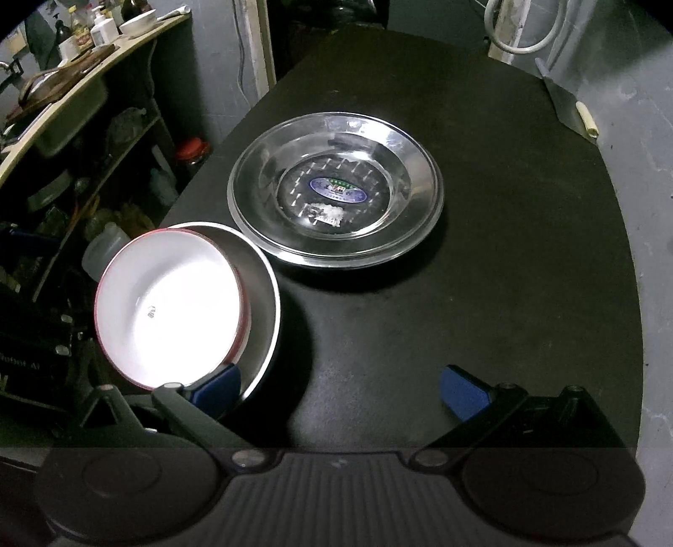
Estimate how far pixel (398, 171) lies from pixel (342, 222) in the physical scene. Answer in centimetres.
About 7.0 centimetres.
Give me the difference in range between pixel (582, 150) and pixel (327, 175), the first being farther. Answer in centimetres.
About 6.0 centimetres.
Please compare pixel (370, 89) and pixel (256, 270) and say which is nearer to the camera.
Pixel (256, 270).
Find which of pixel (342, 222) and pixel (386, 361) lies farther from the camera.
Pixel (342, 222).
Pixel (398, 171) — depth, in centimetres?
About 24.9 centimetres.
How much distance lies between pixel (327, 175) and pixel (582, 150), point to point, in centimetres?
About 37.7 centimetres.
